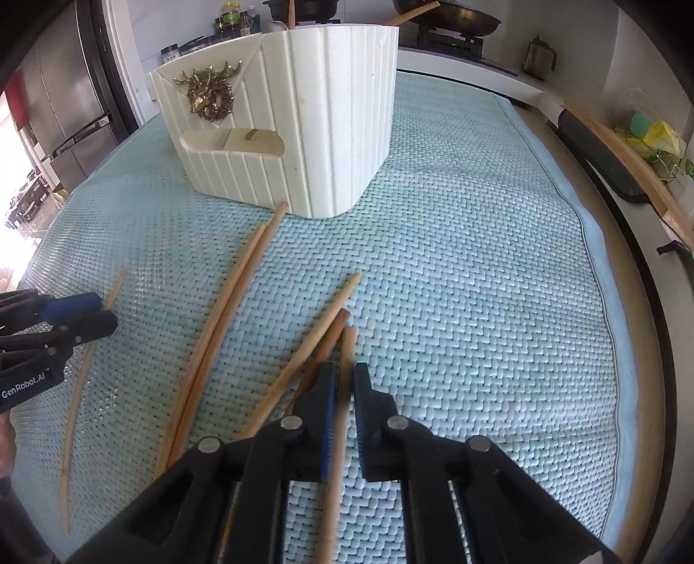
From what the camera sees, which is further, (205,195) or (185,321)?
(205,195)

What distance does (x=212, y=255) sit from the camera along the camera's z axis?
0.541 feet

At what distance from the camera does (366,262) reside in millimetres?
159

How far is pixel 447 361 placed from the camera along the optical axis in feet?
0.425

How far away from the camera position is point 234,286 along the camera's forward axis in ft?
0.481

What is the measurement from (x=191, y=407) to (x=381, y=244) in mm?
145

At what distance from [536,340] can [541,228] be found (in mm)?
111

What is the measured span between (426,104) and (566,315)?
1.119 feet

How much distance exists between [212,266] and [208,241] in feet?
0.084

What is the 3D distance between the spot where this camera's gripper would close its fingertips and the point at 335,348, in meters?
0.014

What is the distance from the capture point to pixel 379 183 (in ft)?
0.659

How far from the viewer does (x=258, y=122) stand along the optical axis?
0.118 m

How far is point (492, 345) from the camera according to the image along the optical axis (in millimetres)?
133

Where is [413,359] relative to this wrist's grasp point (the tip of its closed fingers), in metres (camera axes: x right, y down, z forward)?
(0.034, -0.006, 0.002)

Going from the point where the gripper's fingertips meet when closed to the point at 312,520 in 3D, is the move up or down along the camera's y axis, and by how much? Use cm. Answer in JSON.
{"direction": "down", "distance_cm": 6.6}

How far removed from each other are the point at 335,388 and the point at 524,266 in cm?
15.7

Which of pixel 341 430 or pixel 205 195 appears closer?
pixel 341 430

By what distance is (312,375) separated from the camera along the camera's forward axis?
124 mm

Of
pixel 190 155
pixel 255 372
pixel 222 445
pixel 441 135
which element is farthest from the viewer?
pixel 441 135

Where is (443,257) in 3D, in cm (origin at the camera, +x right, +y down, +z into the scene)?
(6.5, -2.8, 16.2)

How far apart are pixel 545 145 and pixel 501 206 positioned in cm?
26.2

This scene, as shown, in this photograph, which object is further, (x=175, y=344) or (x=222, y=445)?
(x=175, y=344)

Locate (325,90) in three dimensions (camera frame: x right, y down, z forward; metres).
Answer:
(-0.008, -0.099, 0.098)

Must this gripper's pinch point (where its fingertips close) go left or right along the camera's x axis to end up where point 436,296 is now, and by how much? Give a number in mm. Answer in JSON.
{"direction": "right", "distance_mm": 53}

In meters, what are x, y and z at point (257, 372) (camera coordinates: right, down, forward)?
(-0.043, 0.037, 0.128)

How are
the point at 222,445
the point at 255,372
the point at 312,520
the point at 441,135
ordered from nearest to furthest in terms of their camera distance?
the point at 222,445
the point at 312,520
the point at 255,372
the point at 441,135

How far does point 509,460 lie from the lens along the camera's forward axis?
0.057 m
